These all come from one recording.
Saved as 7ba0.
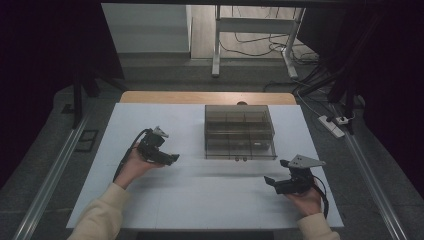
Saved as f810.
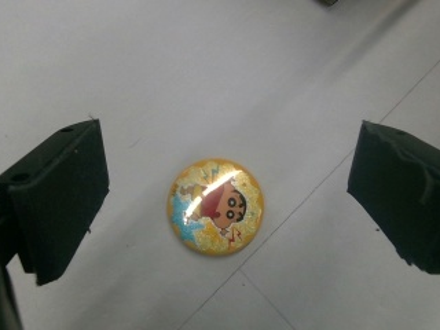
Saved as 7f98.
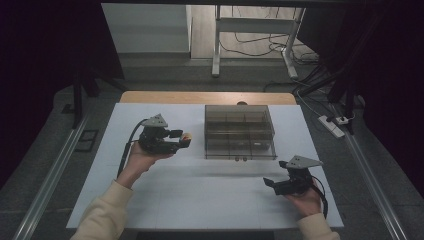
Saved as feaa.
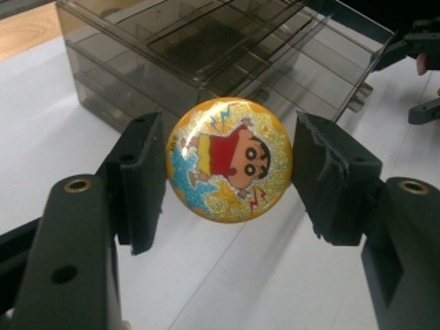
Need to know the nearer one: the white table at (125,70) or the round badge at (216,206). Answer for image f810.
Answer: the round badge
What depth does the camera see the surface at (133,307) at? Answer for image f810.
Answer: 12.5cm
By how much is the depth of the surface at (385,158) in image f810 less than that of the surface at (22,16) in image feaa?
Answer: 28.6cm
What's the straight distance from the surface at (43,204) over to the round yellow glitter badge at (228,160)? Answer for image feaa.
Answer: 19.6cm
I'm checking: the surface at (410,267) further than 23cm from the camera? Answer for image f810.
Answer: nope
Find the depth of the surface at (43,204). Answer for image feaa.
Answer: 22.5cm
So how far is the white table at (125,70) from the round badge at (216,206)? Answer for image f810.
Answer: 8.6cm
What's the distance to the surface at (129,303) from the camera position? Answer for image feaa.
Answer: 19.8cm
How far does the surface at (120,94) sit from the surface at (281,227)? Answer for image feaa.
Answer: 17.2cm
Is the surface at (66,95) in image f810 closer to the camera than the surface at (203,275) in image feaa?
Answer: yep
